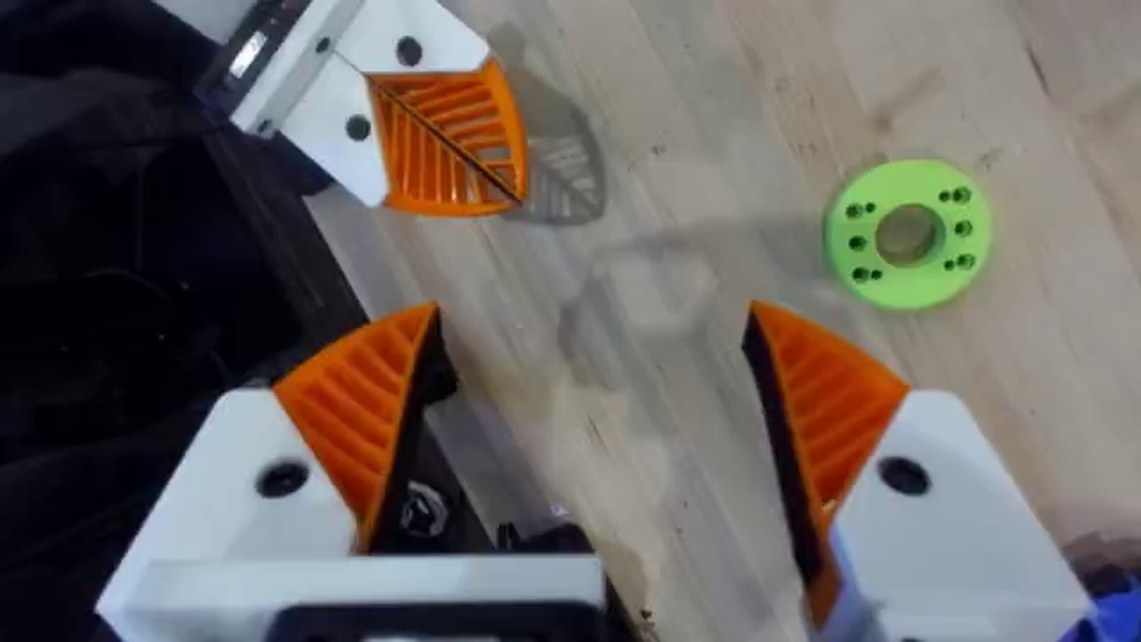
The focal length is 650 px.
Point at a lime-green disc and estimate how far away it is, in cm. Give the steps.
Location: (913, 195)
Opposite edges: (908, 161), (908, 307)
Size in pixels = 307 - 161 = 146 px
Real size ~ 8.5 cm
Distance = focal length * real size / size in pixels = 650 * 8.5 / 146 = 37.8 cm
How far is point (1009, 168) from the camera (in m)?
0.38
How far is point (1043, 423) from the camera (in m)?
0.40
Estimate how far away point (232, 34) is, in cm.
24.7
